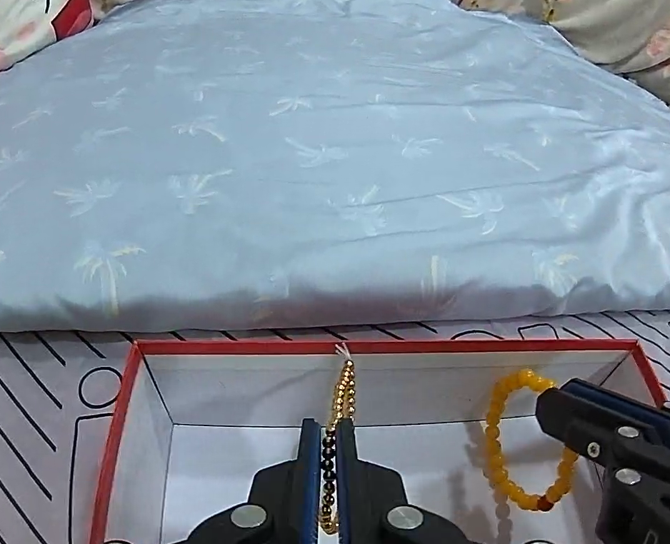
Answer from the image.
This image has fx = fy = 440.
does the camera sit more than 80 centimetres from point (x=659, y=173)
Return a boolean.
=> False
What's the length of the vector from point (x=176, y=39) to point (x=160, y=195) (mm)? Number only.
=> 414
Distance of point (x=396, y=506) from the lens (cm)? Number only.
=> 7.4
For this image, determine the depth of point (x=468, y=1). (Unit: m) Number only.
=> 0.824
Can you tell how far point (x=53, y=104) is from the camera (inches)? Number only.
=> 14.5
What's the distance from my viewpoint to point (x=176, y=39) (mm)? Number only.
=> 538
